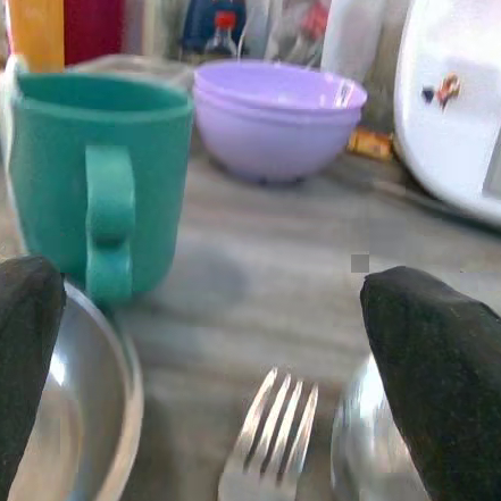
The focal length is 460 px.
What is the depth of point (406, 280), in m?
0.088
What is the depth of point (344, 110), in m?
0.326
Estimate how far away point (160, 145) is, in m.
0.170
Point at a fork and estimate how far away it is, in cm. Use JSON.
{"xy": [265, 477], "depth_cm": 14.4}
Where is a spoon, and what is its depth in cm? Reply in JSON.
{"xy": [369, 477], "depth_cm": 14.3}
